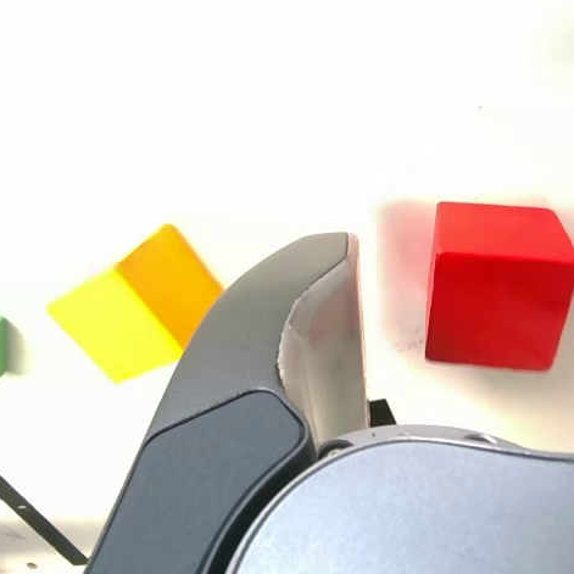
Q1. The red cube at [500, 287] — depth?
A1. around 138 millimetres

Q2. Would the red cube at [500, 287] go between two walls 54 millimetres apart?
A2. yes

